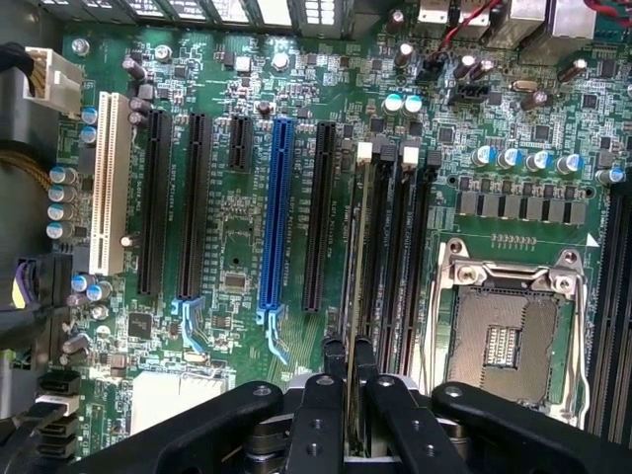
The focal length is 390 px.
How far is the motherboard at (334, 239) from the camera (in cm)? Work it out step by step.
Actual span ≈ 27.3 cm
Edge pixels: (55, 239), (603, 239)
Apparent span = 603 − 55 = 548 px
Depth = focal length × actual span / apparent span = 390 × 27.3 / 548 = 19.4 cm
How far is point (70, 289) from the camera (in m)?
0.197
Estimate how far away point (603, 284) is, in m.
0.186
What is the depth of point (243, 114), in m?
0.192
